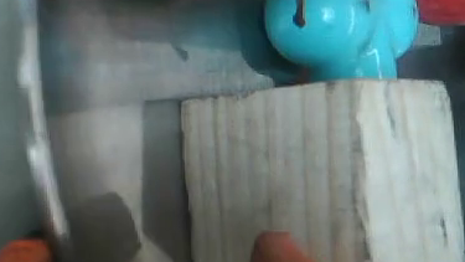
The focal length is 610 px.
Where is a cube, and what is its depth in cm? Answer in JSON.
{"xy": [329, 189], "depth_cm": 12.3}
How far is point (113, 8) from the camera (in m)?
0.134
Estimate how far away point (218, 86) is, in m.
0.157
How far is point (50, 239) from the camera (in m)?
0.108
